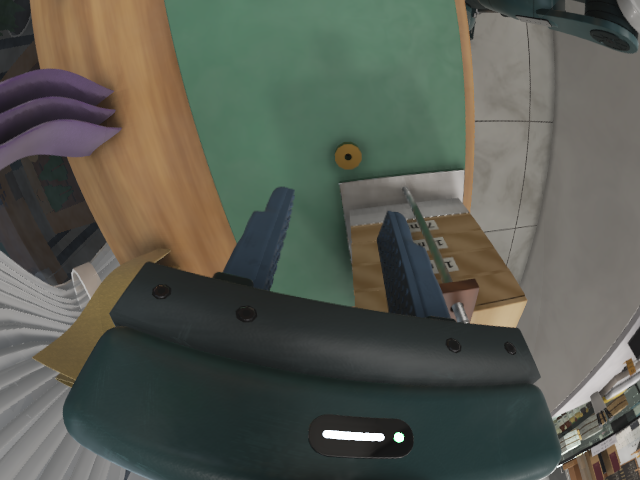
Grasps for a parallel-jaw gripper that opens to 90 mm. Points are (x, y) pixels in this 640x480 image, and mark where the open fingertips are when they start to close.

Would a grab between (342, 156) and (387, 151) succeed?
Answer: No

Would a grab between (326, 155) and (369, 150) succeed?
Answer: Yes

